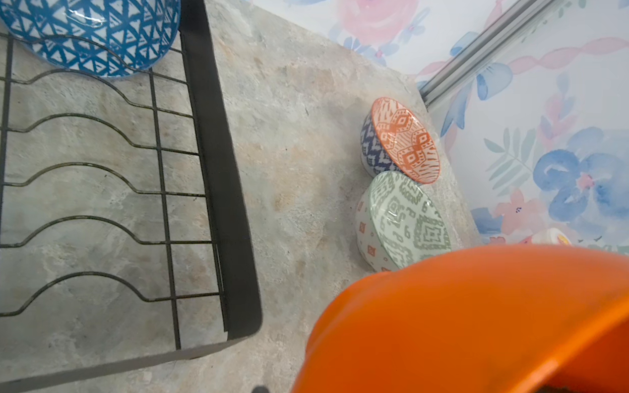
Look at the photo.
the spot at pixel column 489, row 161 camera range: 0.644 metres.
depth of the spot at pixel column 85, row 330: 0.192 metres.
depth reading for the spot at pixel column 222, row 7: 0.418 metres.
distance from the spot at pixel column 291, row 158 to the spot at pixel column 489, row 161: 0.436 metres.
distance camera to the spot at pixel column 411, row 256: 0.390 metres.
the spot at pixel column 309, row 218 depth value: 0.349 metres.
